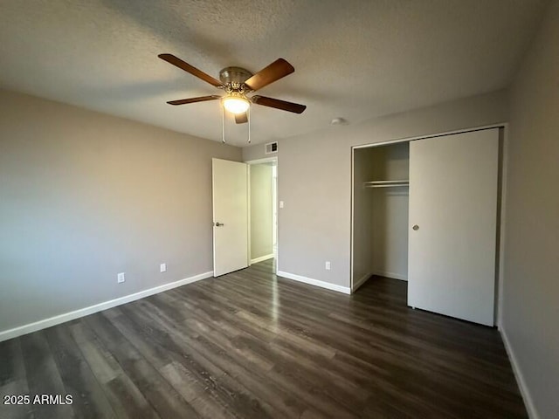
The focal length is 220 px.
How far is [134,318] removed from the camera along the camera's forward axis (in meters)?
2.60

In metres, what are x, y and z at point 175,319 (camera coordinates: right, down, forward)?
(-1.19, 1.27, 2.56)

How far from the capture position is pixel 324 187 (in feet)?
11.2

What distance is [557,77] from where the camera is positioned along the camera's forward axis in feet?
3.80

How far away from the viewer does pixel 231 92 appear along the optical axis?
1.83m

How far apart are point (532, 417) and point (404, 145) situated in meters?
3.27

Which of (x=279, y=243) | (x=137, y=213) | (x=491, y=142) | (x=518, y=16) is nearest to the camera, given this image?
(x=518, y=16)

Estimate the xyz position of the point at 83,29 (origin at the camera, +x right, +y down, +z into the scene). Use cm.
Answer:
(-123, -113, 140)

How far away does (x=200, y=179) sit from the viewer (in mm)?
3805

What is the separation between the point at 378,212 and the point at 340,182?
47.6 inches

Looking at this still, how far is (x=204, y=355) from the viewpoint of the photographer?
6.45 ft

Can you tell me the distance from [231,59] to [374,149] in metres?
2.98

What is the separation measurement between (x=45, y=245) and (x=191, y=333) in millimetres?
1837

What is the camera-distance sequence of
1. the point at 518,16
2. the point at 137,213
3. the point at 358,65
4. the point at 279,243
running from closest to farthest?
the point at 518,16, the point at 358,65, the point at 137,213, the point at 279,243

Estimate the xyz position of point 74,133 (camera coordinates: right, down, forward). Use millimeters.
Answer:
(-2348, -866, 2547)

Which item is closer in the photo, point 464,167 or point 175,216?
point 464,167

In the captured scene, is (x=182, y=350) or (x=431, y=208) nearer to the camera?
(x=182, y=350)

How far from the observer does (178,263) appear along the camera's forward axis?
11.7 ft

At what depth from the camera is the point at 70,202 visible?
253cm

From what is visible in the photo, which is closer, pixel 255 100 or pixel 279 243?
pixel 255 100

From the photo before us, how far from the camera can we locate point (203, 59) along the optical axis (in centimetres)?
169

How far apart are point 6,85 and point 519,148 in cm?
457

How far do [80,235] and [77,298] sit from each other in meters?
0.73
